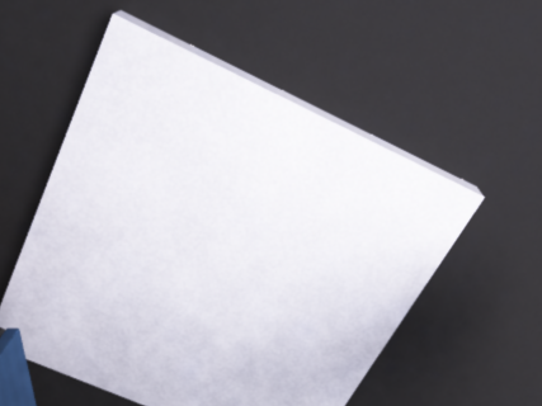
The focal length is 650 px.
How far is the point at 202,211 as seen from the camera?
11.9 centimetres

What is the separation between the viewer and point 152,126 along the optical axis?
0.113 metres

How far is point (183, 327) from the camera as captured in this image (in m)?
0.129

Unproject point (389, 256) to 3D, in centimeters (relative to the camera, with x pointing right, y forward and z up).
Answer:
(2.2, 12.1, -1.0)

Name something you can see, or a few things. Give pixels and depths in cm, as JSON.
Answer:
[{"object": "tile", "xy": [224, 245], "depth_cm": 12.1}]

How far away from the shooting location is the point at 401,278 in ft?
0.404

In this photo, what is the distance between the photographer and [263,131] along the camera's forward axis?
11.3 cm

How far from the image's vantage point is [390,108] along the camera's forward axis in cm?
11.6

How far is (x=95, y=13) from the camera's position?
111mm

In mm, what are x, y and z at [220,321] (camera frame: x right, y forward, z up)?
(-10, 128, -23)

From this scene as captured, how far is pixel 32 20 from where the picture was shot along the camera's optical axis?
0.367 ft
